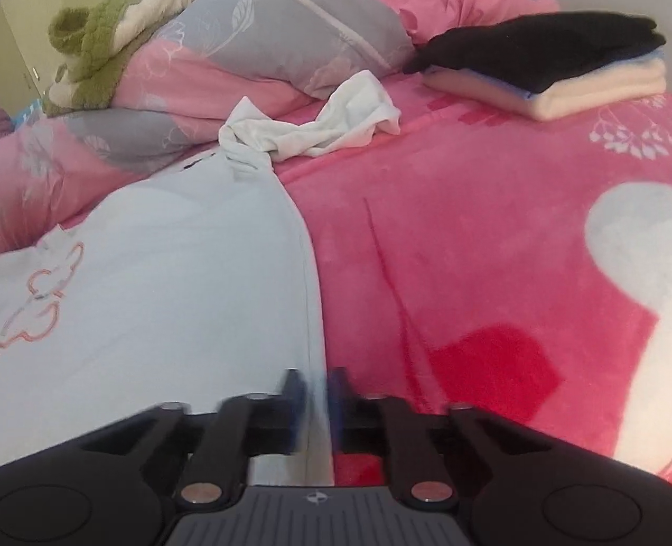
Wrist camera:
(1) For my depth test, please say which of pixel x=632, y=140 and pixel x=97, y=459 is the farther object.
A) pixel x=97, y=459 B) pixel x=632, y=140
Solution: B)
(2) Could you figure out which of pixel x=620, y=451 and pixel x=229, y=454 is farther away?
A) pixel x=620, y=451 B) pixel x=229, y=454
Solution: A)
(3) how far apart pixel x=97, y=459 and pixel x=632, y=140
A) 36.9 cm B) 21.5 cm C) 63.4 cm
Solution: A)
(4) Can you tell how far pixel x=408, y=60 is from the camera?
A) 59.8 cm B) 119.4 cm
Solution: A)
